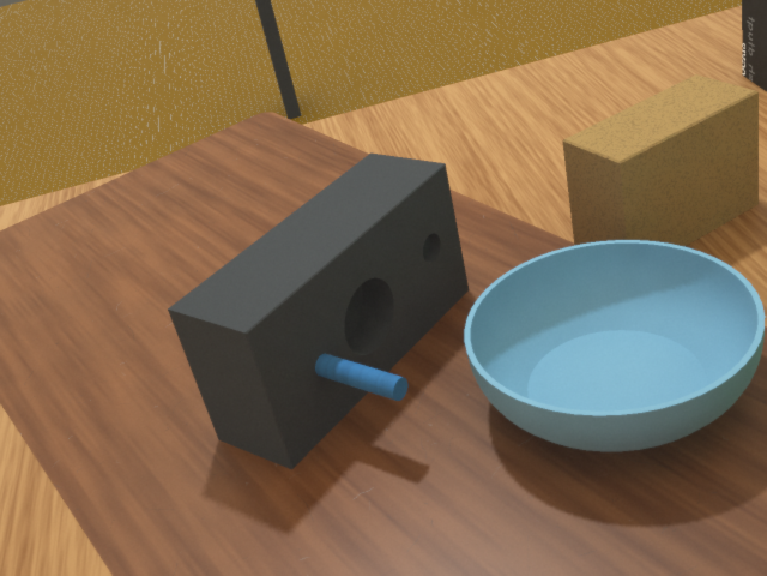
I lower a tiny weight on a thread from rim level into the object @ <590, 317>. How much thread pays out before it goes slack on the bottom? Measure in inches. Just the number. 1.2
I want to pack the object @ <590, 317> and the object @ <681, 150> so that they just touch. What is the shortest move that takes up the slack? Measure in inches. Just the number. 0.8
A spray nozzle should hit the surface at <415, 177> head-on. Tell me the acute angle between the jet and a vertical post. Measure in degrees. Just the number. 0
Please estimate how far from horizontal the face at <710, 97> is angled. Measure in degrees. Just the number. 0
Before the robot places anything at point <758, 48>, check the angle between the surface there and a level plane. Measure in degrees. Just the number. 90
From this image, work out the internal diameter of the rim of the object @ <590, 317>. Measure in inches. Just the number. 4.0
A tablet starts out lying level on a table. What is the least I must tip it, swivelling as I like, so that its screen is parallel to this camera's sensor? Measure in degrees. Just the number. 58
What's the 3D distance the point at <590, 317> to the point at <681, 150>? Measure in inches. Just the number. 3.3
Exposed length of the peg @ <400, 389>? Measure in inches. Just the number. 1.5
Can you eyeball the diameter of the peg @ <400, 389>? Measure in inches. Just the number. 0.3
